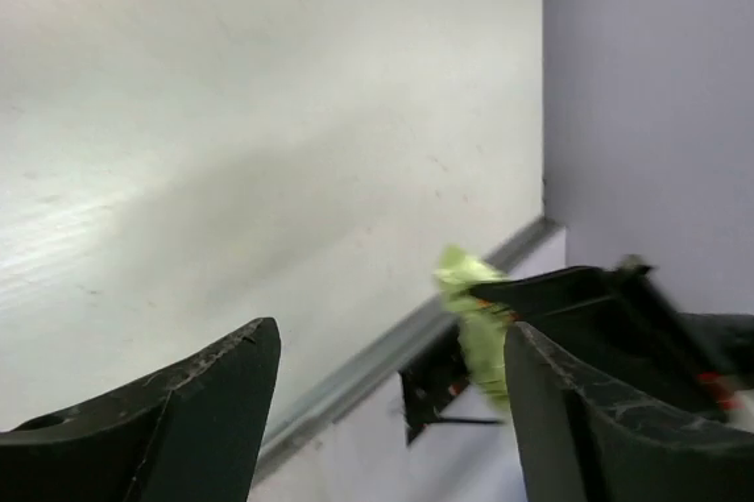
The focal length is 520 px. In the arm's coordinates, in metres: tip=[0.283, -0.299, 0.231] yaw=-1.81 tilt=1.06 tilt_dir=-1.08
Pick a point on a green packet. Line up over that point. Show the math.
Green packet: pixel (484, 327)
Going straight down, the gripper lands at: (88, 243)
Gap right in the image: about 0.115 m
Gap up in the image: about -0.042 m
Image right, in the arm's axes = (cos(yaw), sin(yaw)) = (cos(-1.81), sin(-1.81)) = (-0.237, -0.972)
Image up, in the arm's axes = (-sin(yaw), cos(yaw)) = (0.972, -0.237)
Move = gap right * image right + gap up * image up = 0.115 * (-0.237, -0.972) + (-0.042) * (0.972, -0.237) = (-0.068, -0.102) m
Target = tip + move = (0.283, -0.299) + (-0.068, -0.102) = (0.215, -0.401) m
Distance to move = sqrt((-0.068)^2 + (-0.102)^2) = 0.123 m
Lined up already (within 0.02 m)? 0.123 >= 0.02, so no
